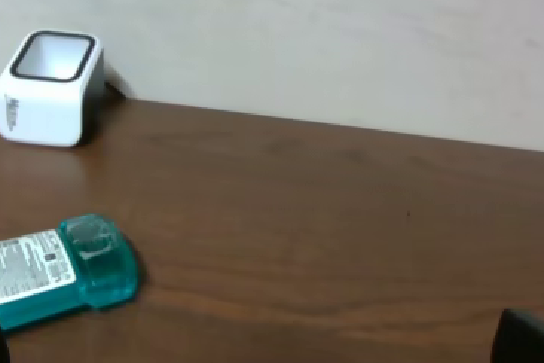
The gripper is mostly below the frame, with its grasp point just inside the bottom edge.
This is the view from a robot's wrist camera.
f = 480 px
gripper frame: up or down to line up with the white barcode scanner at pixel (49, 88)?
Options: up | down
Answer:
down
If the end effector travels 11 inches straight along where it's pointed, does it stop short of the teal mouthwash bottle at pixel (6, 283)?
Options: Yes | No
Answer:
No
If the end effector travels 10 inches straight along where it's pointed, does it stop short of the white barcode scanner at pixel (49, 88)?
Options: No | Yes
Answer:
Yes
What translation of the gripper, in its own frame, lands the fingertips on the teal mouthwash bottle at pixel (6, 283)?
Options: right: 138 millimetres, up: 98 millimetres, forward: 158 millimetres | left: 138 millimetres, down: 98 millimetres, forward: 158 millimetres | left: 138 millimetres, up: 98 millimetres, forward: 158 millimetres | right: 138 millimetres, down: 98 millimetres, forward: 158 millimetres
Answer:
left: 138 millimetres, down: 98 millimetres, forward: 158 millimetres
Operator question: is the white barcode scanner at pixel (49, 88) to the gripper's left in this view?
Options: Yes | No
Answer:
Yes
